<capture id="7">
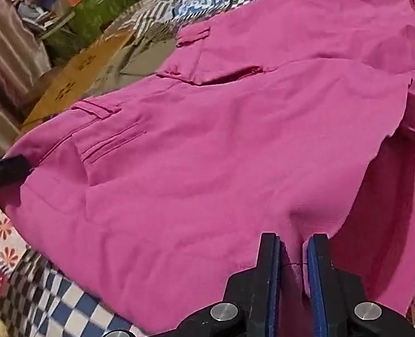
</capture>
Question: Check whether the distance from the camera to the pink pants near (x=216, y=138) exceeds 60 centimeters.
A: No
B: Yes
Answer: A: No

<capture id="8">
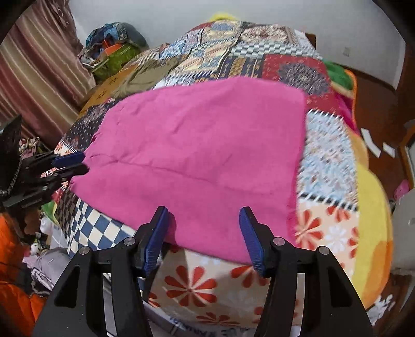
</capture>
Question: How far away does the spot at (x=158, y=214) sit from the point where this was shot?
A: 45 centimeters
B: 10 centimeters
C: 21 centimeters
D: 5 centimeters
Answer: B: 10 centimeters

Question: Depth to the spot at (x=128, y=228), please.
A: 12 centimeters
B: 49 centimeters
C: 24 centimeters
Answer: A: 12 centimeters

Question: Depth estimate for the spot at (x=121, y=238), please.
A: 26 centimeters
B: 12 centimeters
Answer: B: 12 centimeters

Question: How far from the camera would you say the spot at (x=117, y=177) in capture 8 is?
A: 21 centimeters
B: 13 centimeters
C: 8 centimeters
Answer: B: 13 centimeters

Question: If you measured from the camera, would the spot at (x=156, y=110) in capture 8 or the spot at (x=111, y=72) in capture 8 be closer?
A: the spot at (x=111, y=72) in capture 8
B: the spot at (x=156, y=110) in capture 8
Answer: B: the spot at (x=156, y=110) in capture 8

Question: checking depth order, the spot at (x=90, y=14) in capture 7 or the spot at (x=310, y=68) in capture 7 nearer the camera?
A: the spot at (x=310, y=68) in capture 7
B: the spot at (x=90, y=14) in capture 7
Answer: A: the spot at (x=310, y=68) in capture 7

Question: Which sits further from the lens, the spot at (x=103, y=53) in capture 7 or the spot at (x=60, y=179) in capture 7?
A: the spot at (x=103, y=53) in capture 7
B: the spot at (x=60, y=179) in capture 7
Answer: A: the spot at (x=103, y=53) in capture 7

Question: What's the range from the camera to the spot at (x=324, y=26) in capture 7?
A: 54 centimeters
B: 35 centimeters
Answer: B: 35 centimeters

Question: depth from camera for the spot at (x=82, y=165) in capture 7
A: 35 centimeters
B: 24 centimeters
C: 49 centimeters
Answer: B: 24 centimeters

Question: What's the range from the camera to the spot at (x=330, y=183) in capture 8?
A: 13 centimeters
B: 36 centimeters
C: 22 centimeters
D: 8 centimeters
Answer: A: 13 centimeters

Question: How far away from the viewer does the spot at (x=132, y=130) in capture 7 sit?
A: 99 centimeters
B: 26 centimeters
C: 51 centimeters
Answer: B: 26 centimeters

